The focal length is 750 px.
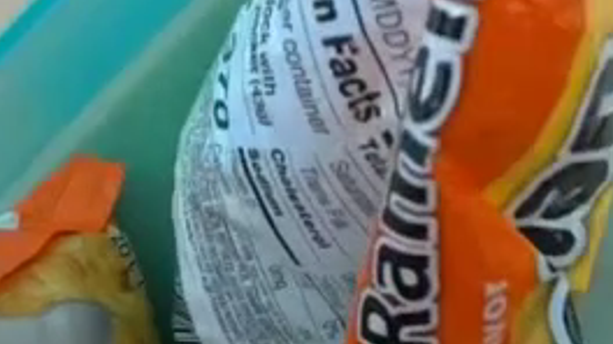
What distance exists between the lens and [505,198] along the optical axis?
2.91 inches

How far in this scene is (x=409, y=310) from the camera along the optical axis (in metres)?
0.08

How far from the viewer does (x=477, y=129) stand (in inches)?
2.86

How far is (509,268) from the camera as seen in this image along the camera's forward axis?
0.07 metres

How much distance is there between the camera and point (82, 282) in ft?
0.42

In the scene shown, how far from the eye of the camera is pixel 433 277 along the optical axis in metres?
0.08

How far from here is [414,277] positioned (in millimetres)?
76

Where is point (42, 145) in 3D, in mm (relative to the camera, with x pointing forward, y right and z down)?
(156, -53, -5)

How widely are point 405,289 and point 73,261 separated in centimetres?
7.1

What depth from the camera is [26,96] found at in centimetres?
15.5

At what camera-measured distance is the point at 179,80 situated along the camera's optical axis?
0.16m

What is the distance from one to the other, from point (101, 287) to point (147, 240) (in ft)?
0.11

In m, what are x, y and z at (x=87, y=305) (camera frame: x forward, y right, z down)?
(0.125, -0.036, 0.022)

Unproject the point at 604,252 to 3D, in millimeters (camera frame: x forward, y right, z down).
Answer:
(180, 73, 20)
